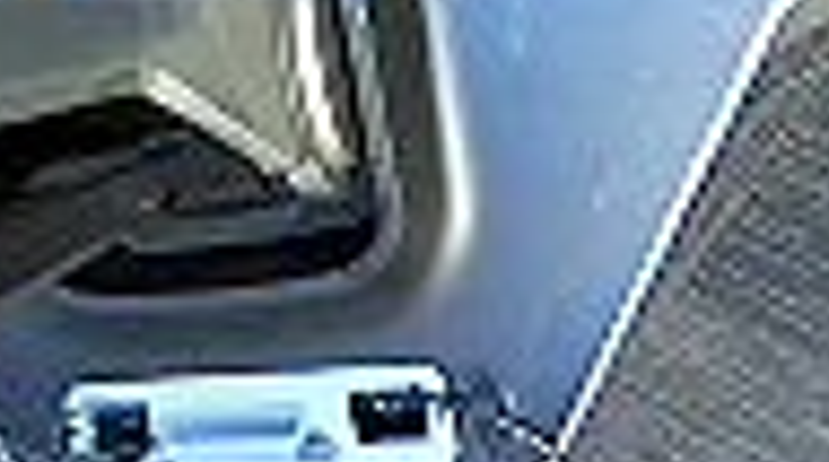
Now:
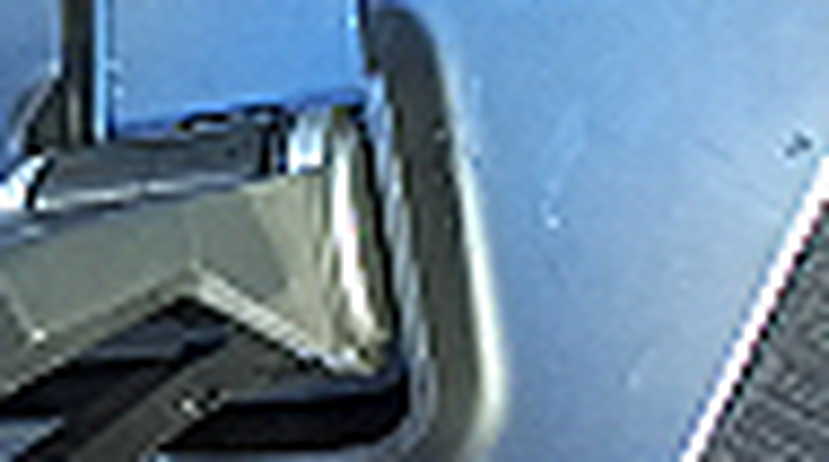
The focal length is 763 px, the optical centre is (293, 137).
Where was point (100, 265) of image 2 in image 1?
[38, 29]
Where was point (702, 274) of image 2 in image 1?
[666, 85]
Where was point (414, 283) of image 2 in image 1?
[379, 106]
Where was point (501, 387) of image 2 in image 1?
[468, 207]
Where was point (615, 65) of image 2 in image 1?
out of view
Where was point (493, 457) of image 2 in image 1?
[464, 273]
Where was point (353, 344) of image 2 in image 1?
[317, 160]
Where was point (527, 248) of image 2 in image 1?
[494, 71]
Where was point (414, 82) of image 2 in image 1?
out of view
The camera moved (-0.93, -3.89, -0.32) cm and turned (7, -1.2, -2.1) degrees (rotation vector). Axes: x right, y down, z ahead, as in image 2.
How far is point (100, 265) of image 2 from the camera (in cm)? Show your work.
Match in image 1: (38, 29)
Lens distortion: small
With the camera's turn undone = (38, 29) rotated by (-7, 1.2, 2.1) degrees = (61, 115)
Shift in y = 115 - 265 = -150 px
Pixels from centre = 115 - 137 = -22 px
Depth = (focal length · move down - pixels from centre · move ahead) / shift = (763 · (-3.89) - (-22) · (-0.32)) / (-150) = (-2968.07 - 7.04) / (-150) = -2975.11 / (-150) = 19.8 cm
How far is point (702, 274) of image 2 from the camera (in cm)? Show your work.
Match in image 1: (666, 85)
Lens distortion: small
With the camera's turn undone = (666, 85) rotated by (-7, 1.2, 2.1) degrees = (686, 192)
Shift in y = 192 - 274 = -82 px
Pixels from centre = 192 - 137 = 55 px
Depth = (focal length · move down - pixels from centre · move ahead) / shift = (763 · (-3.89) - 55 · (-0.32)) / (-82) = (-2968.07 - (-17.6)) / (-82) = -2950.47 / (-82) = 36.0 cm
